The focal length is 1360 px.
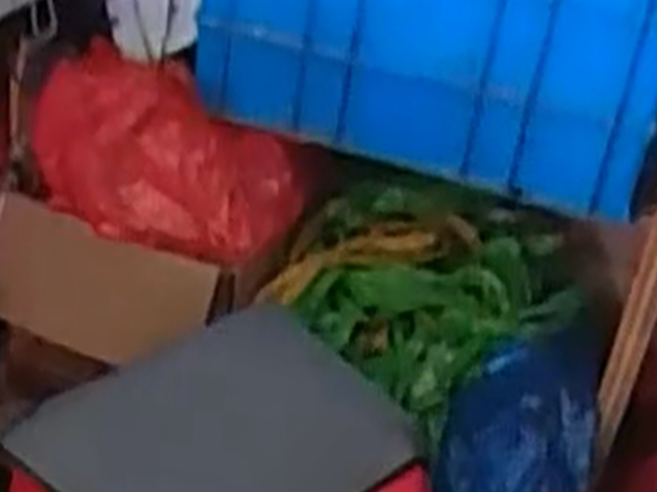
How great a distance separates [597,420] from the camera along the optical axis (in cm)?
168.3

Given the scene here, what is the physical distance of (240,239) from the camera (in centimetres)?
191.7

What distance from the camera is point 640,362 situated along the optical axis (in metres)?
1.638

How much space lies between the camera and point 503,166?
1607 millimetres

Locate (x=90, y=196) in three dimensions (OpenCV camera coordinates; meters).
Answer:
(-0.336, -0.071, 1.915)

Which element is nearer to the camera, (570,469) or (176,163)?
(570,469)

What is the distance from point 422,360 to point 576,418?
0.816ft

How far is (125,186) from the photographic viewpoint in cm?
192.5

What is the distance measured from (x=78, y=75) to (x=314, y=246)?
41.1 cm

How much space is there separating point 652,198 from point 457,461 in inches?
15.80

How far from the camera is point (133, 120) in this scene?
1.985m

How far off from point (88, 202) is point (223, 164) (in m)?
0.197

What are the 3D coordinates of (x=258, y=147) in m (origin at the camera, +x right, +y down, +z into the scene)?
(-0.097, -0.135, 1.890)

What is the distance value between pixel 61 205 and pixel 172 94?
0.224 m

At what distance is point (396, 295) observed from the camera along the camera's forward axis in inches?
72.23

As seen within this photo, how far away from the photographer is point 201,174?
6.403 ft

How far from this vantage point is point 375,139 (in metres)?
1.696

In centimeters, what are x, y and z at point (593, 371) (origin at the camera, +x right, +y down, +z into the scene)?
(31.4, 15.1, 165.4)

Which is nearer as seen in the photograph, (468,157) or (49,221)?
(468,157)

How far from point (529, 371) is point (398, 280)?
22.5 centimetres
